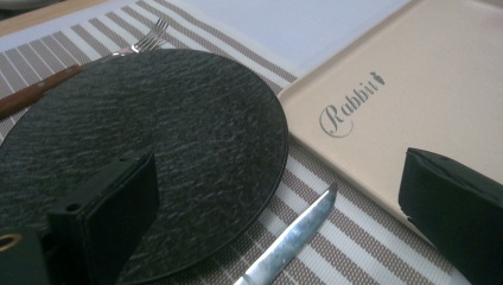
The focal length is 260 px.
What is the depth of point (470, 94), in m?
0.249
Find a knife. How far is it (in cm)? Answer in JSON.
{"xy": [291, 241], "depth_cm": 16.9}
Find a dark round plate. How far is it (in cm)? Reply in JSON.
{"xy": [147, 137], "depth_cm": 20.8}
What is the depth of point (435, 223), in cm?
7.6
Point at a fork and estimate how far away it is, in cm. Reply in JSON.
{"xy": [147, 36], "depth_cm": 30.9}
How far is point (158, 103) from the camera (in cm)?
22.8
